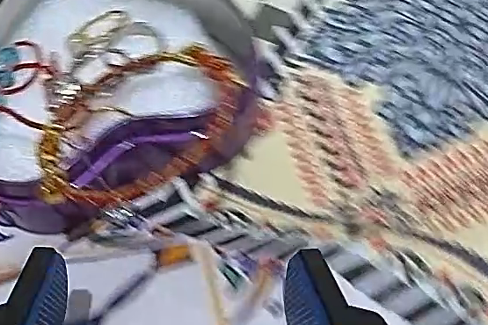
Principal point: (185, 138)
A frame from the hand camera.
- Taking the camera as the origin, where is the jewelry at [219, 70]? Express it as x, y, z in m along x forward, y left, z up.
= (0.164, -0.015, 0.018)
